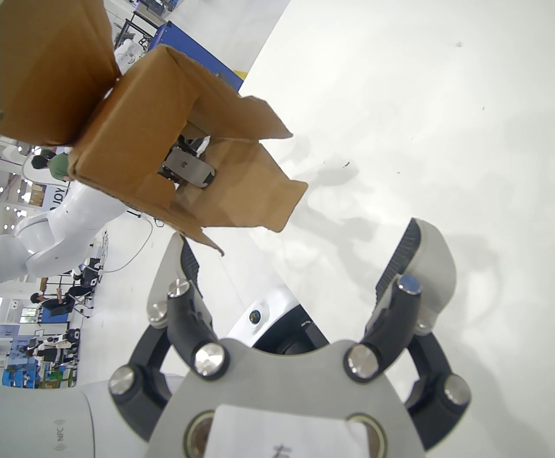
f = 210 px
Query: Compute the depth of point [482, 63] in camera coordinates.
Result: 9.1 inches
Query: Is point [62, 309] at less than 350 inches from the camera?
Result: Yes
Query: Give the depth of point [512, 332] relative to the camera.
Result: 6.7 inches
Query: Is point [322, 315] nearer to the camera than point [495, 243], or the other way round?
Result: Point [495, 243]
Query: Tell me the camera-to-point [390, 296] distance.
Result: 2.8 inches
